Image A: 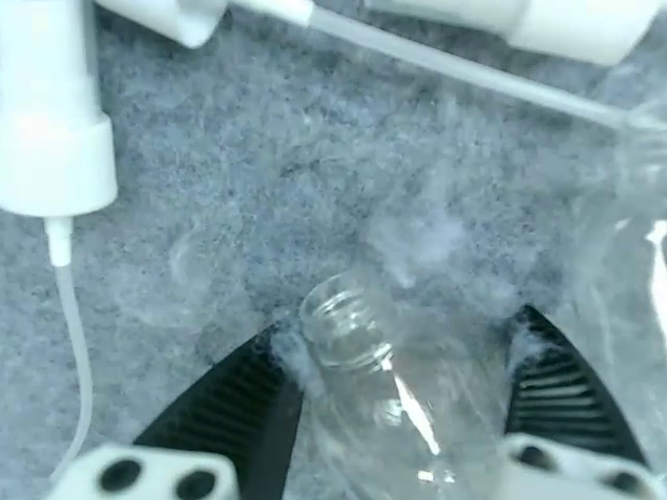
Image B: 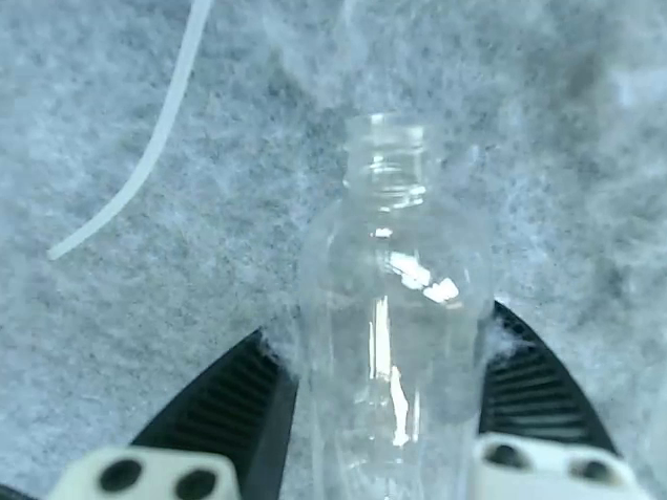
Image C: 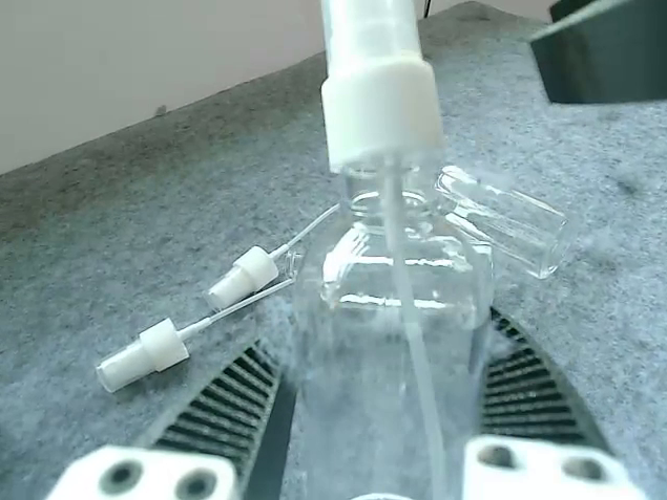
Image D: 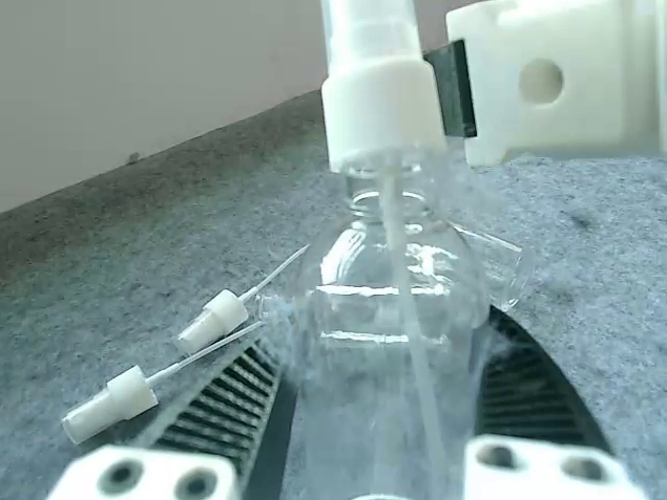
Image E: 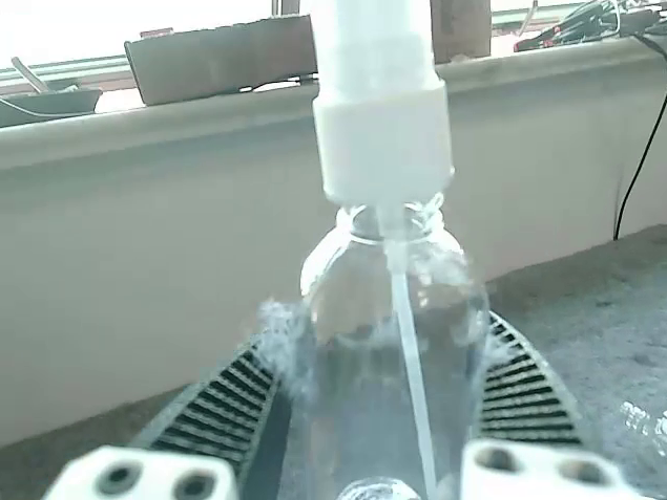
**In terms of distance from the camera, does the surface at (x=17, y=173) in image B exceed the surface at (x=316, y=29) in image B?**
yes

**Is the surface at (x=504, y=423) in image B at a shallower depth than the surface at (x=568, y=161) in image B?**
yes

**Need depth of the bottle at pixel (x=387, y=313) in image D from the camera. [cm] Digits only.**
9.1

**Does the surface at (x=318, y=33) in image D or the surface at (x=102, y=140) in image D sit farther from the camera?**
surface at (x=318, y=33) in image D

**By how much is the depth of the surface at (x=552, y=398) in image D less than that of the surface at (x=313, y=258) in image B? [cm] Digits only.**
3.3

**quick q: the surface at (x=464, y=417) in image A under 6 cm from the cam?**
no

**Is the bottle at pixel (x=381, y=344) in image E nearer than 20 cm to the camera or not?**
yes

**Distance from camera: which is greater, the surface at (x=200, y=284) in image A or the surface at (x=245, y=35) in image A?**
surface at (x=200, y=284) in image A

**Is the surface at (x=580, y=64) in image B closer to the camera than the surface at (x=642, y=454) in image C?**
yes

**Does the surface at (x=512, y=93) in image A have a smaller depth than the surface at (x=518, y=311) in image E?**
yes

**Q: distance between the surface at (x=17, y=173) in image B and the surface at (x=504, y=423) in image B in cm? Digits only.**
12.9

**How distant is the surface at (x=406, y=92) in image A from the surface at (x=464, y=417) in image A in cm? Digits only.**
8.3

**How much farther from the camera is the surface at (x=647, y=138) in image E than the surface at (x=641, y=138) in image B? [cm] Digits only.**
53.7

